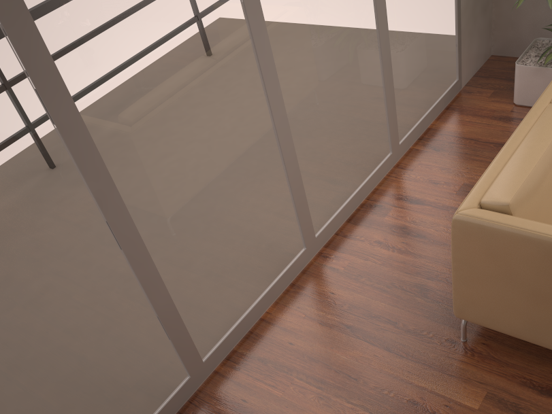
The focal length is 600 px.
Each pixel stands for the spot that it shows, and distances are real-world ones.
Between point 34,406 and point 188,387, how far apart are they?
0.85m

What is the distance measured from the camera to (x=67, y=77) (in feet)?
6.83

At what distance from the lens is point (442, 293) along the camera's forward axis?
3134 millimetres

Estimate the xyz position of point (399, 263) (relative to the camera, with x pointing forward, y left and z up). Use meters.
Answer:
(3.38, -0.70, -0.32)

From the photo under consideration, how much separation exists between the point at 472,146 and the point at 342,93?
1.21 metres

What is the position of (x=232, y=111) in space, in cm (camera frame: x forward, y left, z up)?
(274, 19, 42)

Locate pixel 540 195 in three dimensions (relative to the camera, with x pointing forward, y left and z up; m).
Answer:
(2.48, -1.09, 0.05)

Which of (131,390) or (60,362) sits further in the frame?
(131,390)

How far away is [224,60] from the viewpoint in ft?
8.67

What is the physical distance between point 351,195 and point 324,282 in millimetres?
648

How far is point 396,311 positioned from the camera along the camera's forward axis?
3.10 m

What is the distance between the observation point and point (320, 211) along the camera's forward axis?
11.5ft

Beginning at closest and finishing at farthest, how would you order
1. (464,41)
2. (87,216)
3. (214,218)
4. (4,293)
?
(4,293) → (87,216) → (214,218) → (464,41)

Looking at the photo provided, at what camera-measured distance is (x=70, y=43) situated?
2.07 metres

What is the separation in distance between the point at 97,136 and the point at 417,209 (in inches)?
84.8

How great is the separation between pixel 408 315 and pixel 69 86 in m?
1.94

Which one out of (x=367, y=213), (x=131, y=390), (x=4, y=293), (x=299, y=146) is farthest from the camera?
(x=367, y=213)

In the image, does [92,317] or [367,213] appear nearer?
[92,317]

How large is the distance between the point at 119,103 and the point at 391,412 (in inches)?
68.6

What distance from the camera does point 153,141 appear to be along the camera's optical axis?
2.42 m

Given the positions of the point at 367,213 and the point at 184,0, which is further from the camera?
the point at 367,213

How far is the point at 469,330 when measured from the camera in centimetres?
290

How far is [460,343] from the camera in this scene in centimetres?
285
